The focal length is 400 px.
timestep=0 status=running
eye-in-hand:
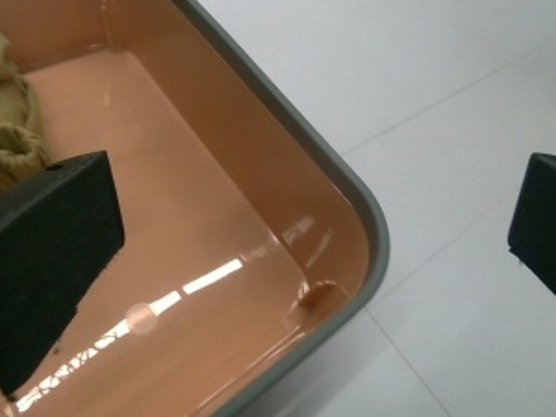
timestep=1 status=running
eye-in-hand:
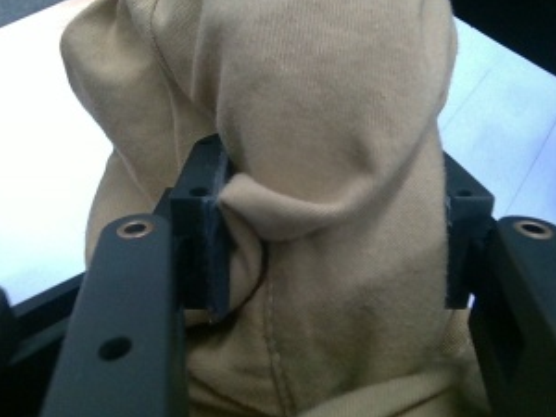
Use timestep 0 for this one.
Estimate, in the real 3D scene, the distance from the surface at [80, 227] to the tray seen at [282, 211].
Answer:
Around 153 mm
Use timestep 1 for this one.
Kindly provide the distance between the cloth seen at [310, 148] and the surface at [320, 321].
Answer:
Around 37 mm
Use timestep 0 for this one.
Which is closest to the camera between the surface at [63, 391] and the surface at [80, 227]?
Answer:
The surface at [80, 227]
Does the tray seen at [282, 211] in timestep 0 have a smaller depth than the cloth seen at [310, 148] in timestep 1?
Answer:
No
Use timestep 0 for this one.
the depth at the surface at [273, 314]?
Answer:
Around 221 mm
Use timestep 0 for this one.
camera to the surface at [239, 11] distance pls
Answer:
Around 342 mm
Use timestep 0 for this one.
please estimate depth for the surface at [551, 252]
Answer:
Around 77 mm
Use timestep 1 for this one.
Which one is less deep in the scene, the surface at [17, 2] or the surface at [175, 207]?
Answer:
The surface at [175, 207]
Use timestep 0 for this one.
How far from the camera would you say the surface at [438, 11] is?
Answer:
Around 391 mm
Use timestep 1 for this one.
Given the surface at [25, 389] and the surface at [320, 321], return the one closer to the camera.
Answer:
The surface at [25, 389]
